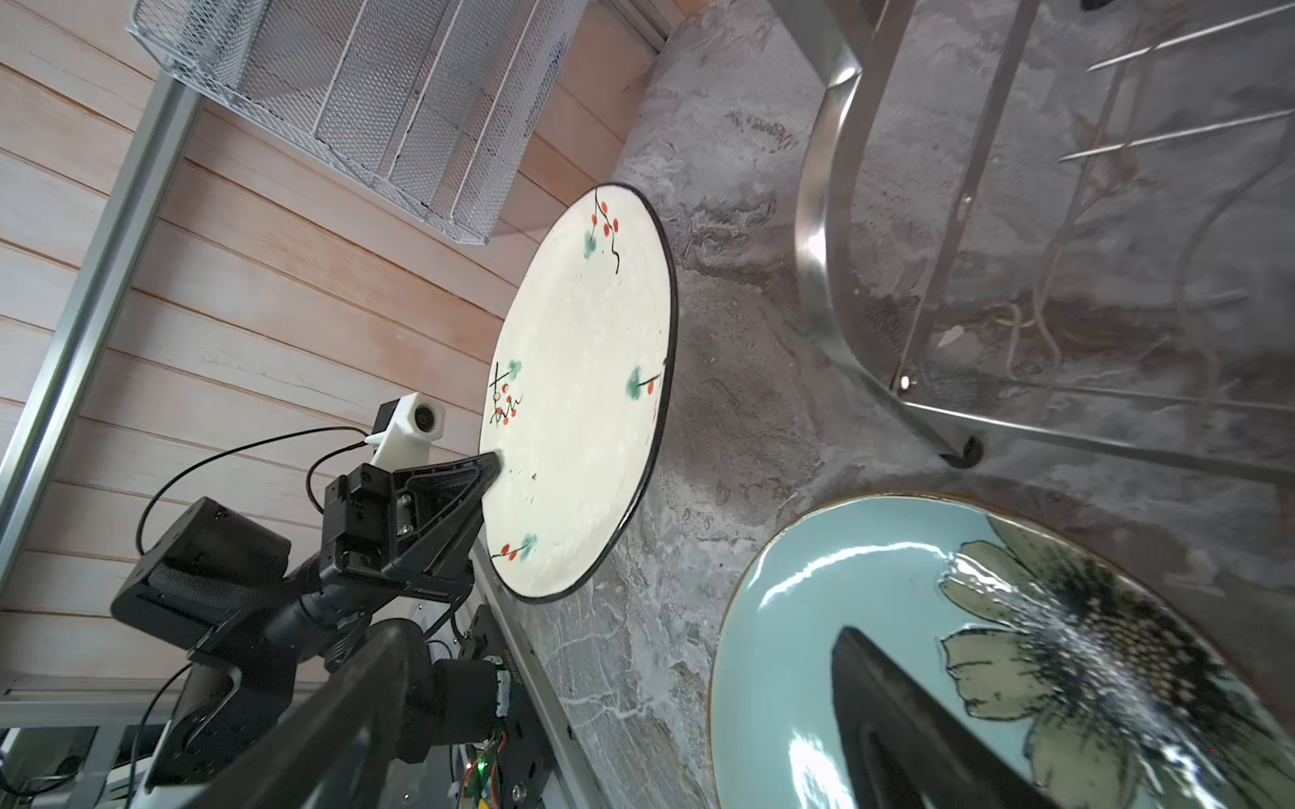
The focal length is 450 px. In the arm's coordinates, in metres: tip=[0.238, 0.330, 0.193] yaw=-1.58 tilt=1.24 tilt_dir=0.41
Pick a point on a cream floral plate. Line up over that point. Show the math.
Cream floral plate: at (1049, 652)
Spot straight below the gripper: (945, 690)
Error right in the image ~ 0.040 m
Error up in the image ~ 0.009 m
Image right, in the arm's axes = (cos(yaw), sin(yaw)) = (cos(-1.58), sin(-1.58)) = (-0.009, -1.000)
Image up, in the arm's axes = (-sin(yaw), cos(yaw)) = (1.000, -0.009)
Move = error right * image right + error up * image up = 0.040 * (-0.009, -1.000) + 0.009 * (1.000, -0.009) = (0.009, -0.040) m
Target = tip + move = (0.238, 0.330) + (0.009, -0.040) = (0.247, 0.290) m
Length of the move = sqrt(0.009**2 + (-0.040)**2) = 0.041 m
Already lined up (within 0.02 m)? 0.041 >= 0.02, so no
